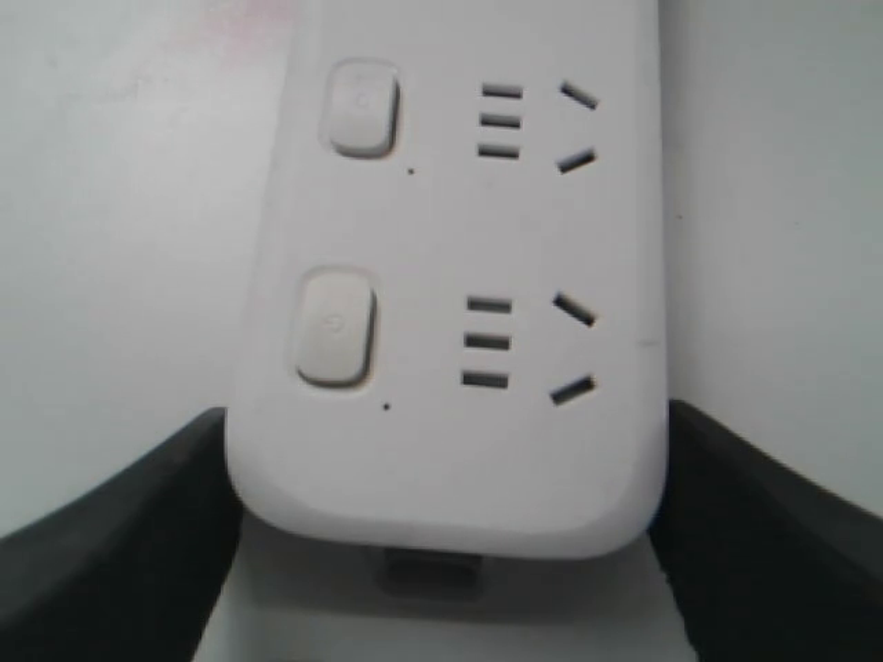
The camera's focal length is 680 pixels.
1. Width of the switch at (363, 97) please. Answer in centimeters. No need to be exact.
1 centimetre.
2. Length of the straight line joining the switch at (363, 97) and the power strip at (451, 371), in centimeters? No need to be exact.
5 centimetres.
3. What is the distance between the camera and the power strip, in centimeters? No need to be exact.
10 centimetres.
